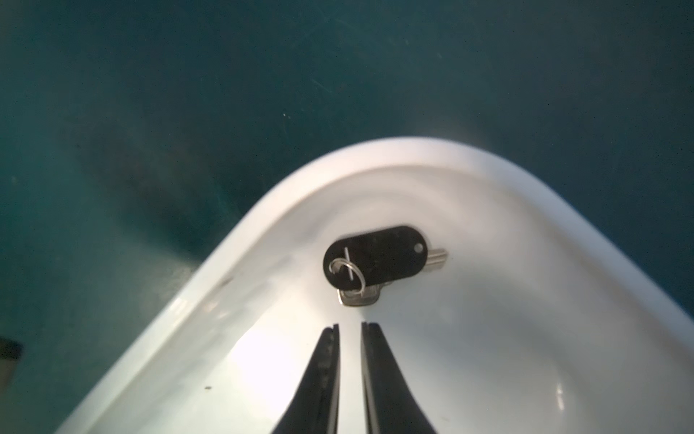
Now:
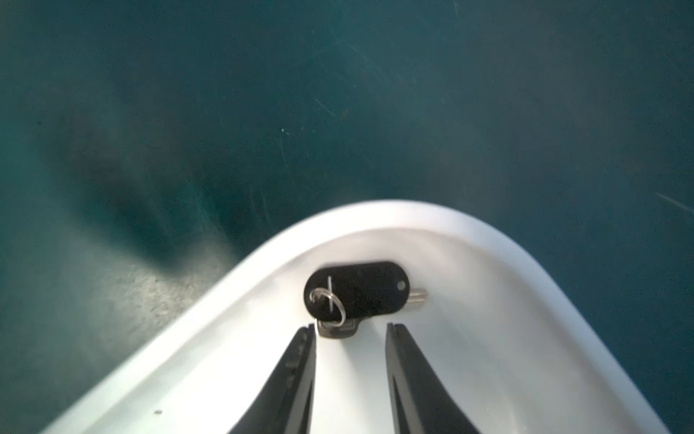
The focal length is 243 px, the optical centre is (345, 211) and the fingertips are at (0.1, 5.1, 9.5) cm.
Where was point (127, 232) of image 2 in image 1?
[161, 230]
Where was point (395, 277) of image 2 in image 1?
[411, 240]
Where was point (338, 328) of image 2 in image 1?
[361, 295]
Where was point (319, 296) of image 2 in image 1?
[338, 266]
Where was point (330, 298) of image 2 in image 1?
[349, 267]
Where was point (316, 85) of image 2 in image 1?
[310, 65]
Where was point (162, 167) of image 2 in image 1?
[182, 167]
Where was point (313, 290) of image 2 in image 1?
[331, 261]
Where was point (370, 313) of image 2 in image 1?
[389, 278]
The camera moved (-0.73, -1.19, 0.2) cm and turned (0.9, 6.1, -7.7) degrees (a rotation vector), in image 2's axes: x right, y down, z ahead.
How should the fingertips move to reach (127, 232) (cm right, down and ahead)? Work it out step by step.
Same point in image 1: (161, 230)
Lens distortion: small
Corrected for the turn = (161, 230) rotated by (-0.9, -6.1, 7.7) degrees = (115, 207)
Parallax in y = 207 - 232 = -25 px
Pixels from centre = 207 - 211 = -4 px
Depth = (focal length * move down - pixels from centre * move ahead) / parallax = (243 * (-1.19) - (-4) * 0.2) / (-25) = (-289.17 - (-0.8)) / (-25) = -288.37 / (-25) = 11.5 cm
Right of the camera = (x - centre x) * depth / focal length = (127 - 345) * 11.5 / 243 = -10.3 cm
Down from the camera = (y - centre y) * depth / focal length = (232 - 211) * 11.5 / 243 = 1.0 cm
Offset = (right, down, depth) - fingertips = (-10.3, 1.0, 11.5) - (0.1, 5.1, 9.5) = (-10.4, -4.1, 2.0) cm
Between the fingers? no
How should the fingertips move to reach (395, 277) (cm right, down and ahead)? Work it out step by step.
Same point in image 1: (411, 240)
Lens distortion: small, but non-square pixels can throw off triangulation
Depth by eye ~ 11.2 cm
Right of the camera ~ 2.3 cm
Down from the camera ~ 2.8 cm
Offset = (right, down, depth) - fingertips = (2.3, 2.8, 11.2) - (0.1, 5.1, 9.5) = (2.2, -2.3, 1.7) cm
Between the fingers? no
